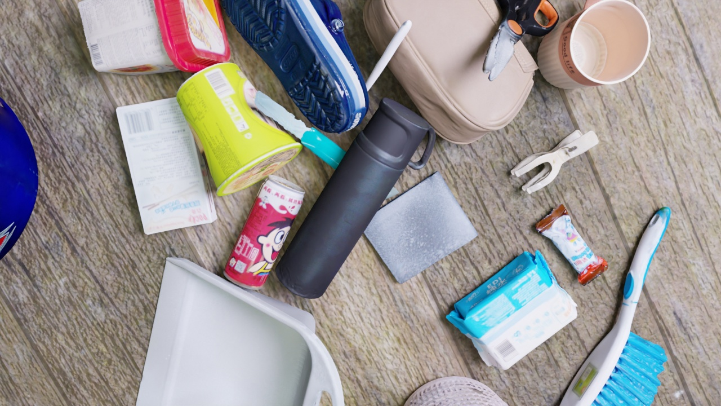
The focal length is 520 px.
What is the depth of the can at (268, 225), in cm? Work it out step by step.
Edge pixels: (288, 180), (239, 286)
Real size parallel to the image plane ≈ 14.2 cm
Size in the image = sqrt((288 - 239)^2 + (286 - 180)^2) = 117 px
Depth = focal length * real size / size in the image = 520 * 14.2 / 117 = 63.1 cm
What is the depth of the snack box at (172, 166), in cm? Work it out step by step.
Edge pixels: (151, 101), (181, 228)
Real size parallel to the image plane ≈ 15.9 cm
Size in the image = sqrt((181 - 151)^2 + (228 - 101)^2) = 130 px
Depth = focal length * real size / size in the image = 520 * 15.9 / 130 = 63.6 cm
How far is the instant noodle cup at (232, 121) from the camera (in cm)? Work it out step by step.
Edge pixels: (208, 66), (264, 178)
Real size parallel to the image plane ≈ 14.3 cm
Size in the image = sqrt((264 - 208)^2 + (178 - 66)^2) = 125 px
Depth = focal length * real size / size in the image = 520 * 14.3 / 125 = 59.5 cm
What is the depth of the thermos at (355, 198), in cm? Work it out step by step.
Edge pixels: (416, 113), (292, 293)
Real size parallel to the image plane ≈ 25.0 cm
Size in the image = sqrt((416 - 292)^2 + (293 - 113)^2) = 219 px
Depth = focal length * real size / size in the image = 520 * 25.0 / 219 = 59.4 cm
